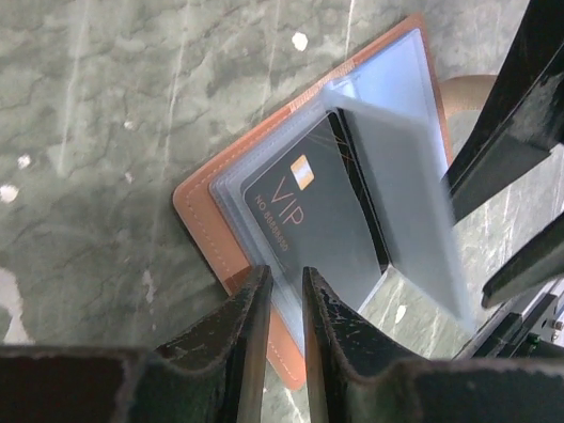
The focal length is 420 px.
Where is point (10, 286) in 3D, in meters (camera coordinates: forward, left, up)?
(0.107, 0.070, -0.019)

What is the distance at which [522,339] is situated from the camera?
0.39m

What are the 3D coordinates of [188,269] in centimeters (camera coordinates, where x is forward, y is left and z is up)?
(14.2, 3.2, -2.0)

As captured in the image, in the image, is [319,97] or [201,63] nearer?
[201,63]

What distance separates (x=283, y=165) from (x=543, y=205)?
34.9 cm

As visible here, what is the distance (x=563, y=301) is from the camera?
490 mm

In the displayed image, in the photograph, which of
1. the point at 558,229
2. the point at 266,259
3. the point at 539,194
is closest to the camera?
the point at 558,229

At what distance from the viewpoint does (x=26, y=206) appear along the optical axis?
107mm

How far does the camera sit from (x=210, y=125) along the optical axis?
0.14 m

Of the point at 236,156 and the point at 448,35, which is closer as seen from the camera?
the point at 236,156

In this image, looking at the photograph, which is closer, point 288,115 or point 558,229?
point 558,229

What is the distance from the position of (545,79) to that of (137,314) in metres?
0.15

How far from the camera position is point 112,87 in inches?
4.64

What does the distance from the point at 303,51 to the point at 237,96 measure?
0.121 ft

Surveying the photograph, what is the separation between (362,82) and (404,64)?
0.105 feet

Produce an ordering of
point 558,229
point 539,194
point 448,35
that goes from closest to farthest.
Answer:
point 558,229 < point 448,35 < point 539,194

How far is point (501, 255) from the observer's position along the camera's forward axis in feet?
1.11

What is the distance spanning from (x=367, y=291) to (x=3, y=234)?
0.14 meters

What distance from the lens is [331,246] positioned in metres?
0.17

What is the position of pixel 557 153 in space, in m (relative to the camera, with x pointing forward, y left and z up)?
(0.402, -0.269, 0.057)

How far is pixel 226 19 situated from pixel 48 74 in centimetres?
5.9

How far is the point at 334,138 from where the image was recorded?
16.7cm

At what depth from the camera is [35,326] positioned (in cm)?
11.2
